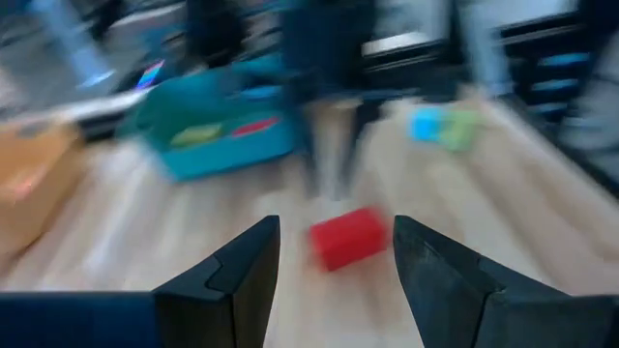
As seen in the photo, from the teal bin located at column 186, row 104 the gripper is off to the right.
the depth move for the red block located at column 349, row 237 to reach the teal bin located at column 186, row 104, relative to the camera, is farther
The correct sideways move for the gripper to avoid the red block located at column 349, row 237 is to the left.
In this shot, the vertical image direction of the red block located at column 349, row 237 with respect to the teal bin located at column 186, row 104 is down.
